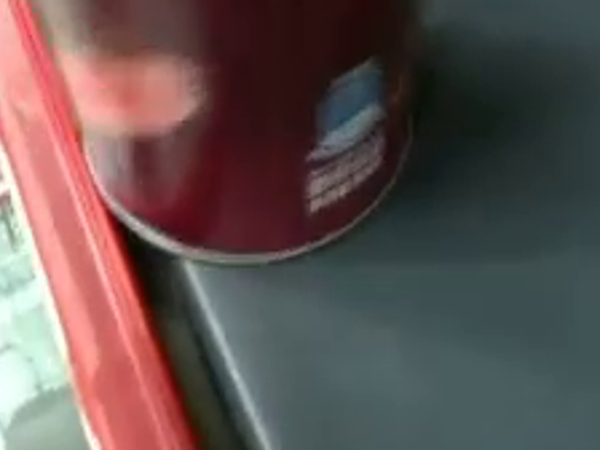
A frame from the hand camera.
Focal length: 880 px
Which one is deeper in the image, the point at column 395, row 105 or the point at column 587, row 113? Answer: point at column 587, row 113
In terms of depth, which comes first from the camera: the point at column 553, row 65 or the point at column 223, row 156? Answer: point at column 223, row 156
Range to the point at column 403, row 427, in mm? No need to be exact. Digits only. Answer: 154
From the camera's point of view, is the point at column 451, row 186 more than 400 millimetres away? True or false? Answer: False
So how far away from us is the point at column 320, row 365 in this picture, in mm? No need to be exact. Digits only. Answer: 158
